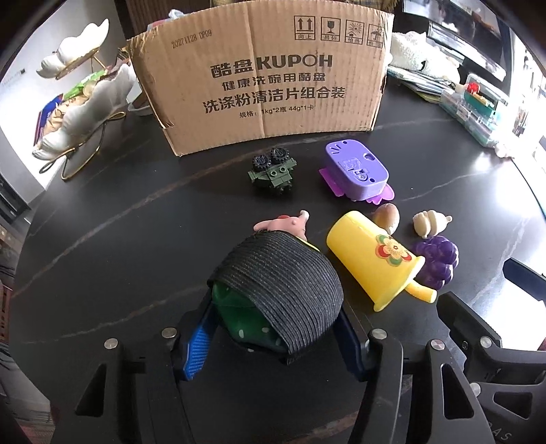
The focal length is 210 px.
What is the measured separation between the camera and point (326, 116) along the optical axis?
190 millimetres

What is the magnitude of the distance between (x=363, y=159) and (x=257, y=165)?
8.6 cm

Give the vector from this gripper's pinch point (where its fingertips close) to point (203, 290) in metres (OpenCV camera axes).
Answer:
(-0.049, 0.003, 0.009)

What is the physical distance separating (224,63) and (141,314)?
21.3 centimetres

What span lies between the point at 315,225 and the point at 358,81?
0.150 m

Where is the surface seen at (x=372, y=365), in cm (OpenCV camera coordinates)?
(3.6, 4.6, 6.0)

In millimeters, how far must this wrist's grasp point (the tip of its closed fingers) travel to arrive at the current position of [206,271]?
51

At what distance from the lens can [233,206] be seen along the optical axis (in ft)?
0.566

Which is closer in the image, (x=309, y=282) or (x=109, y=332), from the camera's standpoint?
(x=309, y=282)

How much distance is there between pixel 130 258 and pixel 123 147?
23.1 cm

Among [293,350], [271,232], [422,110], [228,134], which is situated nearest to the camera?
[293,350]

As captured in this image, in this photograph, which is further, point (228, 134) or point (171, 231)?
point (228, 134)

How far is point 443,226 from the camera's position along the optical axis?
0.129 metres

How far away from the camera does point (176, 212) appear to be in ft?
0.578

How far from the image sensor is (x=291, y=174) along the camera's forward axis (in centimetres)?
18.4

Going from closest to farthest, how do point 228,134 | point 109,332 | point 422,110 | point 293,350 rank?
point 293,350 < point 109,332 < point 228,134 < point 422,110

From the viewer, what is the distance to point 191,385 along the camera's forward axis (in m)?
0.107

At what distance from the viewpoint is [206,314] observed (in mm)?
87

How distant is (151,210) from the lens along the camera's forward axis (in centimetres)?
18.1

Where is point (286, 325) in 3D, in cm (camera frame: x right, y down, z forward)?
(0.5, 3.2, 7.2)

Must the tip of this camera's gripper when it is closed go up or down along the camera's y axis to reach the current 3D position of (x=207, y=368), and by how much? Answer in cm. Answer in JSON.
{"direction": "down", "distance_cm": 5.0}

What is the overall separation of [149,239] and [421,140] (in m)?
0.332

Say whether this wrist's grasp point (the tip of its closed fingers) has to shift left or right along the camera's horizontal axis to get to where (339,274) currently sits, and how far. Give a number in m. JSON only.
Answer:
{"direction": "right", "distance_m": 0.045}

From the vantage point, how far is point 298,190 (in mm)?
174

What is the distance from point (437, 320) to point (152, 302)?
214 millimetres

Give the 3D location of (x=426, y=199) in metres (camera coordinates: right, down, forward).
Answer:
(0.146, -0.036, 0.159)

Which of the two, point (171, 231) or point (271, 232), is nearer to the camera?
point (271, 232)
